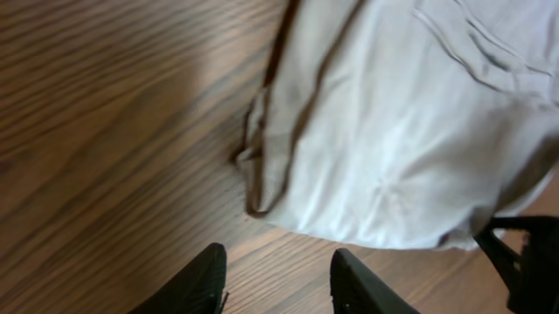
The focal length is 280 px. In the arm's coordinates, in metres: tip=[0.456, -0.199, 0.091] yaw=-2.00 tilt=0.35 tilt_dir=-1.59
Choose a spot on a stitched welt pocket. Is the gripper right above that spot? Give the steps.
Stitched welt pocket: at (495, 66)
Going straight down, the gripper lands at: (231, 165)
Offset right in the picture ≈ 0.213 m
Offset up in the picture ≈ 0.061 m
Picture right, in the arm's axes = (cos(yaw), sin(yaw)) = (cos(-2.00), sin(-2.00)) = (-0.416, -0.909)
Picture up, in the arm's axes = (-sin(yaw), cos(yaw)) = (0.909, -0.416)
Move = offset right × picture right + offset up × picture up = 0.213 × (-0.416, -0.909) + 0.061 × (0.909, -0.416) = (-0.033, -0.219) m
Goal = tip + move = (0.456, -0.199) + (-0.033, -0.219) = (0.423, -0.418) m
Length of the move = √((-0.033)² + (-0.219)²) = 0.221 m
Lined up (within 0.02 m)? 0.221 ≥ 0.02, so no
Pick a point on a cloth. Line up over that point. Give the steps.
Cloth: at (403, 139)
Going straight down, the gripper lands at: (231, 165)
Offset right in the picture ≈ 0.117 m
Offset up in the picture ≈ 0.013 m
Picture right, in the arm's axes = (cos(yaw), sin(yaw)) = (cos(-2.00), sin(-2.00)) = (-0.416, -0.909)
Picture up, in the arm's axes = (-sin(yaw), cos(yaw)) = (0.909, -0.416)
Move = offset right × picture right + offset up × picture up = 0.117 × (-0.416, -0.909) + 0.013 × (0.909, -0.416) = (-0.037, -0.112) m
Goal = tip + move = (0.456, -0.199) + (-0.037, -0.112) = (0.419, -0.311) m
Length of the move = √((-0.037)² + (-0.112)²) = 0.118 m
Lined up before moving (within 0.02 m)? 0.118 ≥ 0.02, so no
